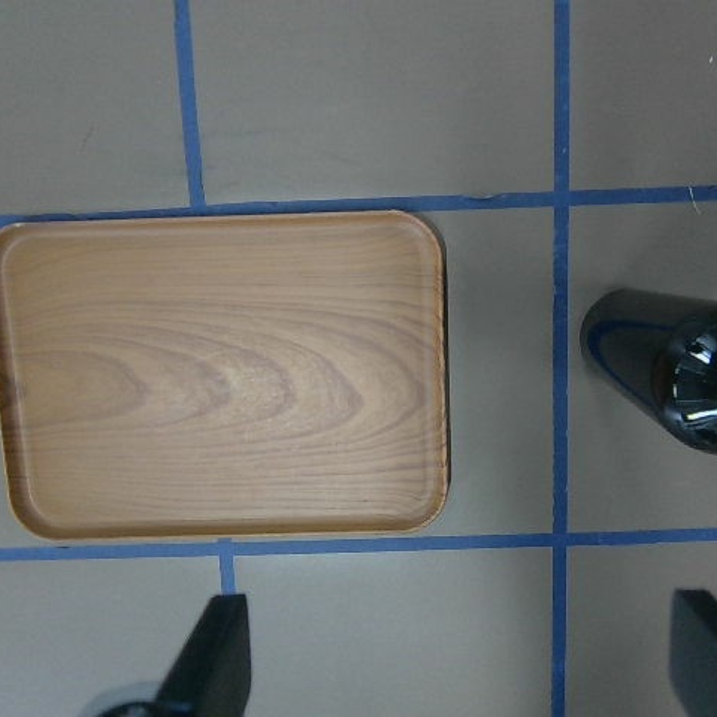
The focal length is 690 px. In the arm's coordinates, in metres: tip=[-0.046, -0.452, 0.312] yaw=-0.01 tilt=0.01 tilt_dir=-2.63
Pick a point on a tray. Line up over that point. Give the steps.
Tray: at (220, 375)
Spot straight below the gripper: (426, 388)
Gap right in the picture ≈ -0.144 m
Gap up in the picture ≈ 0.012 m
Picture right, in the arm's axes = (cos(yaw), sin(yaw)) = (cos(-0.01), sin(-0.01)) = (1.000, -0.010)
Picture up, in the arm's axes = (-sin(yaw), cos(yaw)) = (0.010, 1.000)
Move = gap right · picture right + gap up · picture up = -0.144 · (1.000, -0.010) + 0.012 · (0.010, 1.000) = (-0.144, 0.013) m
Goal = tip + move = (-0.046, -0.452) + (-0.144, 0.013) = (-0.190, -0.439) m
Length of the move = √((-0.144)² + 0.013²) = 0.145 m
Lined up before the move (within 0.02 m)? 0.145 ≥ 0.02, so no
